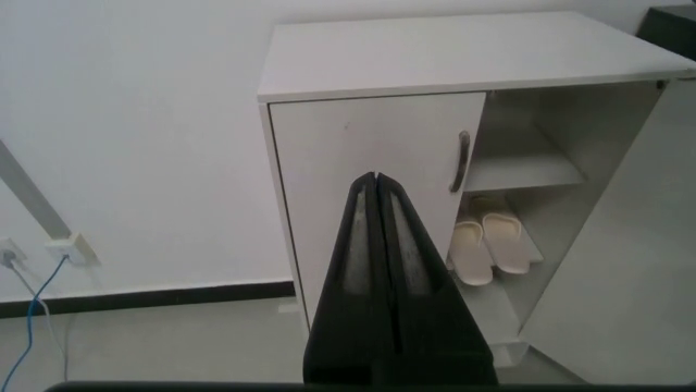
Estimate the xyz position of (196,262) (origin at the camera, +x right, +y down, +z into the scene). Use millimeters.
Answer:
(-408, 167, 968)

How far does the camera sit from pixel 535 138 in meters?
0.714

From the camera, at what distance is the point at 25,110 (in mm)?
672

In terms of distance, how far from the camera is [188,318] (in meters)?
1.043

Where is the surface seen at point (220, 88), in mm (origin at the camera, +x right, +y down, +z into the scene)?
(-238, -209, 671)

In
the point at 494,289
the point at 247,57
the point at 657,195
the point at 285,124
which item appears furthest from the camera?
the point at 494,289

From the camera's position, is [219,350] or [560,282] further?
[219,350]

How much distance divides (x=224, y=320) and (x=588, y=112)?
1.005 meters

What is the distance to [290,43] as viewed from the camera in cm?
51.4

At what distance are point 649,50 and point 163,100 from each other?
77.4 cm

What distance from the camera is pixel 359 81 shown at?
15.89 inches

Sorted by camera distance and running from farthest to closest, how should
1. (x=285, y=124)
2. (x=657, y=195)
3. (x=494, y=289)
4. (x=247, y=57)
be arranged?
(x=494, y=289) > (x=247, y=57) > (x=657, y=195) > (x=285, y=124)

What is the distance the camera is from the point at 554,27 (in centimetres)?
55.8

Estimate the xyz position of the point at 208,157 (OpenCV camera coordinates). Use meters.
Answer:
(-0.295, -0.092, 0.761)

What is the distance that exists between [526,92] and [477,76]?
0.394m

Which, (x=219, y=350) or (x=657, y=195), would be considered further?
(x=219, y=350)

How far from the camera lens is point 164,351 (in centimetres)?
98.4

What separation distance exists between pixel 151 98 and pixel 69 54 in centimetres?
13.8

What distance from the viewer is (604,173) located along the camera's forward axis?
22.41 inches

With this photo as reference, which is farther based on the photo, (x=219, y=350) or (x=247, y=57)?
(x=219, y=350)

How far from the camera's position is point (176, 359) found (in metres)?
0.968

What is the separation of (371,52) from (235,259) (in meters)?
0.701

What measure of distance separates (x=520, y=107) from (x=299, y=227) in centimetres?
54.2
